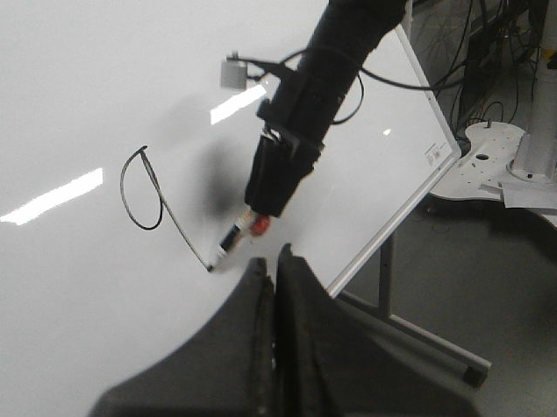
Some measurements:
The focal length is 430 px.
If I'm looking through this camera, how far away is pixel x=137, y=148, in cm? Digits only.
43.8
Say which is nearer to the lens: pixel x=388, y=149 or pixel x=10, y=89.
pixel x=10, y=89
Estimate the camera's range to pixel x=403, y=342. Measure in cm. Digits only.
133.1
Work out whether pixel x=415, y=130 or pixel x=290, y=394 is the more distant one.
pixel x=415, y=130
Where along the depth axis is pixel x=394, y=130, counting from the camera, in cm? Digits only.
69.6
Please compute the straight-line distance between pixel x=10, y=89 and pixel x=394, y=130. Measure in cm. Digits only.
53.0
